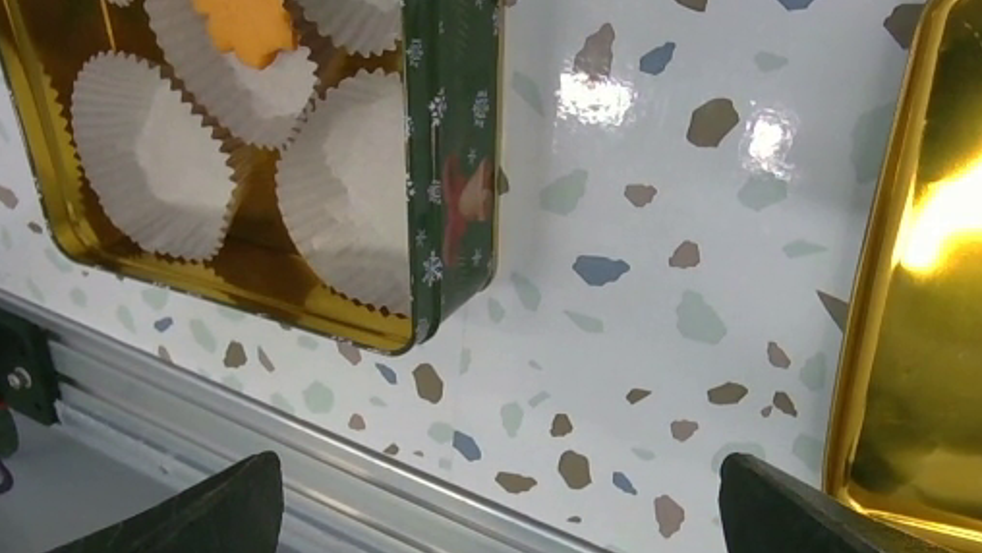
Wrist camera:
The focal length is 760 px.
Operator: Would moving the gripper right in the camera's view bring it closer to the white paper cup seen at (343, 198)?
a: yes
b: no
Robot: b
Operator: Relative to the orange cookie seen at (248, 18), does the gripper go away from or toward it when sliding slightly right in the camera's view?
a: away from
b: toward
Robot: a
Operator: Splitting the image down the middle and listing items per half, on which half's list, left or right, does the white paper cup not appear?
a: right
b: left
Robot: a
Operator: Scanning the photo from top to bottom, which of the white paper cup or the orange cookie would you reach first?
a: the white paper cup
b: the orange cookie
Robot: b
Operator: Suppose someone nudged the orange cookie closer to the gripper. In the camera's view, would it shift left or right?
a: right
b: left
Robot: a
